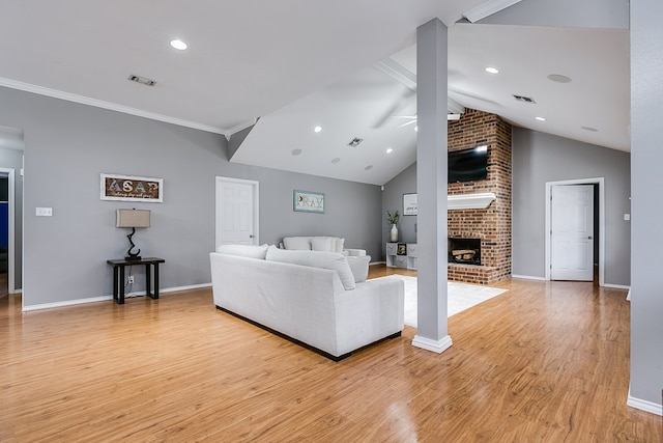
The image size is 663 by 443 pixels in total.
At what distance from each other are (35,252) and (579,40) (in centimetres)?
634

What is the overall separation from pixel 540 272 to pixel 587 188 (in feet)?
5.95

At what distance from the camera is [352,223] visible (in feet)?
29.1

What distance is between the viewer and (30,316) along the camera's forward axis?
4027mm

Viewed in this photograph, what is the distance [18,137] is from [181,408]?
5.05 metres

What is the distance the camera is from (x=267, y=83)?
420cm

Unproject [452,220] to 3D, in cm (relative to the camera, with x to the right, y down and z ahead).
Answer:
(264, -2, 724)

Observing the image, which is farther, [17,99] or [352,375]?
[17,99]

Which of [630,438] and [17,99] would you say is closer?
[630,438]

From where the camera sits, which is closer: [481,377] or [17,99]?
[481,377]

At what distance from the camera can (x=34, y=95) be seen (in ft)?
14.3

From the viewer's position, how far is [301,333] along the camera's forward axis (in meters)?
2.96

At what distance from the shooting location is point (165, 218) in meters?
5.47

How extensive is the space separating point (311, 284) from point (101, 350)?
6.52ft

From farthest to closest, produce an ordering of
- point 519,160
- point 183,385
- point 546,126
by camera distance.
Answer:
point 519,160, point 546,126, point 183,385

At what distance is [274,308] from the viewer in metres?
3.27

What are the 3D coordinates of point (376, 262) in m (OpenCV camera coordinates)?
(1.30, 1.19, 9.52)

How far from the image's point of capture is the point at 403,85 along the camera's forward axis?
5.74 m

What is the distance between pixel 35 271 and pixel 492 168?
757 centimetres

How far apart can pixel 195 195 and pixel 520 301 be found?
18.0 ft

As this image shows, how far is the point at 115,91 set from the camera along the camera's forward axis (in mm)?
4418

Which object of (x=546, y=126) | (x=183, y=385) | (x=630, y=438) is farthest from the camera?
(x=546, y=126)

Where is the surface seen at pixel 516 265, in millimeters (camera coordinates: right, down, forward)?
(3902, 918, 6984)
